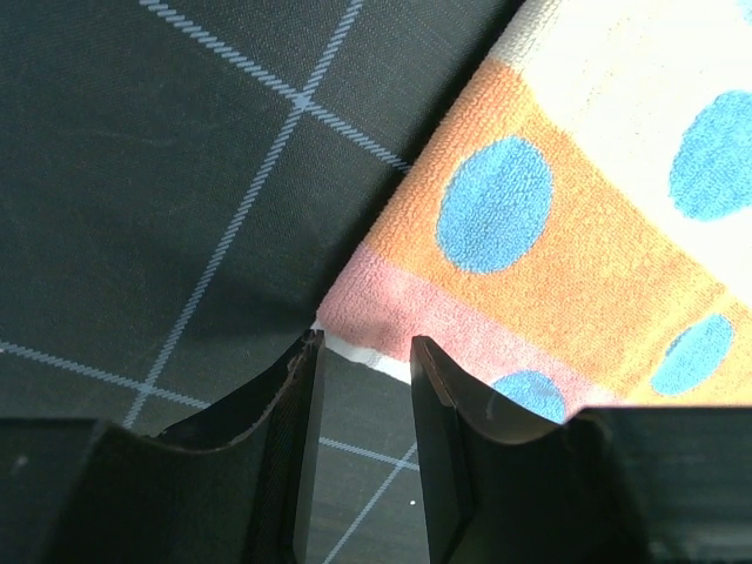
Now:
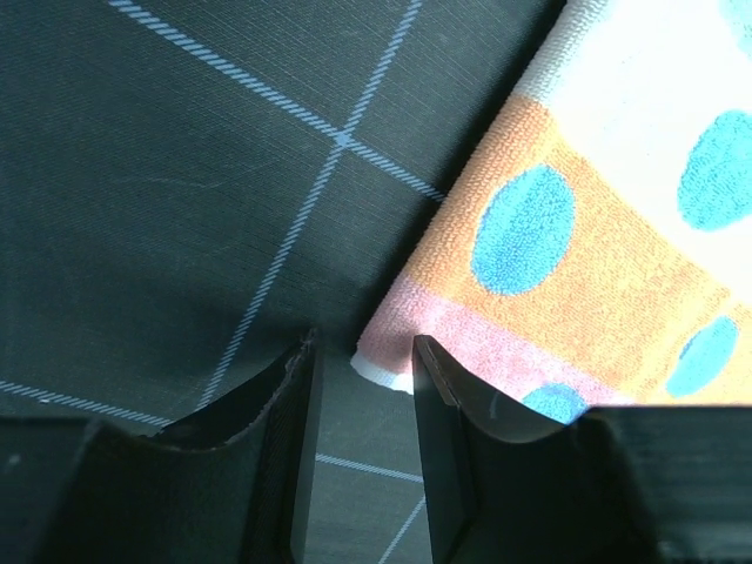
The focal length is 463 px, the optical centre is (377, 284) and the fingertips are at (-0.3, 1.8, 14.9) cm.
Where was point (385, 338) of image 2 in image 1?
[343, 307]
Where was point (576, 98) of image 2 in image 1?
[554, 65]
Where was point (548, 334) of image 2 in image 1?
[522, 318]
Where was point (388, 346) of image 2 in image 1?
[345, 315]
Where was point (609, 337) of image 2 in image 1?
[588, 327]
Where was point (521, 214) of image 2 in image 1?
[492, 188]
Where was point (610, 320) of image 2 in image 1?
[590, 308]
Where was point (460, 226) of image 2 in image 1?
[422, 195]
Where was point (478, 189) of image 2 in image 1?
[443, 157]
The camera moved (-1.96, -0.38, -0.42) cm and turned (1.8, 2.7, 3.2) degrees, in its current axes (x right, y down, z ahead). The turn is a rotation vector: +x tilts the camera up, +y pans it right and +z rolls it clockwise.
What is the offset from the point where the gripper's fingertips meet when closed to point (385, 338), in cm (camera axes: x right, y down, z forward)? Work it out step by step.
Match in image 1: (343, 307)
Lens distortion: small
Corrected for the turn = (343, 307) rotated by (-1.8, -2.7, -3.2) degrees = (323, 324)
Shift in x = 323 - 385 = -62 px
Pixels from centre = 323 - 377 = -54 px
Depth = (focal length × move right - pixels from centre × move ahead) / shift = (463 × (-1.96) - (-54) × (-0.42)) / (-62) = (-907.48 - 22.68) / (-62) = -930.16 / (-62) = 15.0 cm
Right of the camera = (x - centre x) × depth / focal length = (385 - 377) × 15.0 / 463 = 0.3 cm
Down from the camera = (y - centre y) × depth / focal length = (338 - 284) × 15.0 / 463 = 1.7 cm
Offset = (right, down, depth) - fingertips = (0.3, 1.7, 15.0) - (-0.3, 1.8, 14.9) = (0.6, -0.1, 0.1) cm
Between the fingers? yes
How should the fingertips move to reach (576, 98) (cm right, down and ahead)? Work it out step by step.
Match in image 1: (554, 65)
Lens distortion: small
Corrected for the turn = (554, 65) rotated by (-1.8, -2.7, -3.2) degrees = (515, 77)
Shift in x = 515 - 576 = -61 px
Pixels from centre = 515 - 377 = 138 px
Depth = (focal length × move right - pixels from centre × move ahead) / shift = (463 × (-1.96) - 138 × (-0.42)) / (-61) = (-907.48 - (-57.96)) / (-61) = -849.52 / (-61) = 13.9 cm
Right of the camera = (x - centre x) × depth / focal length = (576 - 377) × 13.9 / 463 = 6.0 cm
Down from the camera = (y - centre y) × depth / focal length = (98 - 284) × 13.9 / 463 = -5.6 cm
Offset = (right, down, depth) - fingertips = (6.0, -5.6, 13.9) - (-0.3, 1.8, 14.9) = (6.3, -7.4, -1.0) cm
Between the fingers? no
